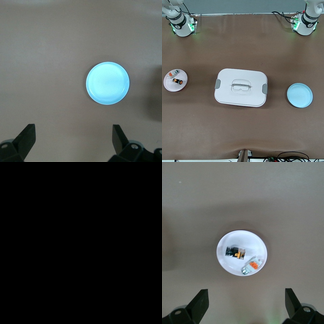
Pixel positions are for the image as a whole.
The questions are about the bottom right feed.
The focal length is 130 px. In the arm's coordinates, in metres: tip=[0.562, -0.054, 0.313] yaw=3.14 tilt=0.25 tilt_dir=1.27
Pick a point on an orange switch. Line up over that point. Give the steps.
Orange switch: at (234, 252)
Spot straight below the gripper: (257, 229)
Offset right in the picture: about -0.079 m
Offset up in the picture: about -0.075 m
Picture right, in the arm's axes = (cos(yaw), sin(yaw)) = (cos(3.14), sin(3.14)) = (-1.000, 0.002)
Picture up, in the arm's axes = (-sin(yaw), cos(yaw)) = (-0.002, -1.000)
Move = offset right * picture right + offset up * picture up = -0.079 * (-1.000, 0.002) + (-0.075) * (-0.002, -1.000) = (0.079, 0.075) m
New position = tip + move = (0.562, -0.054) + (0.079, 0.075) = (0.641, 0.021) m
Length of the move = sqrt(0.079^2 + 0.075^2) = 0.109 m
Already lined up (within 0.02 m)? 0.109 >= 0.02, so no
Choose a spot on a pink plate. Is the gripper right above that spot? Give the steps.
Pink plate: at (260, 246)
Spot straight below the gripper: (257, 229)
Offset right in the picture: about 0.008 m
Offset up in the picture: about -0.065 m
Picture right, in the arm's axes = (cos(yaw), sin(yaw)) = (cos(3.14), sin(3.14)) = (-1.000, 0.002)
Picture up, in the arm's axes = (-sin(yaw), cos(yaw)) = (-0.002, -1.000)
Move = offset right * picture right + offset up * picture up = 0.008 * (-1.000, 0.002) + (-0.065) * (-0.002, -1.000) = (-0.008, 0.065) m
New position = tip + move = (0.562, -0.054) + (-0.008, 0.065) = (0.554, 0.011) m
Length of the move = sqrt((-0.008)^2 + 0.065^2) = 0.065 m
Lined up (within 0.02 m)? 0.065 >= 0.02, so no
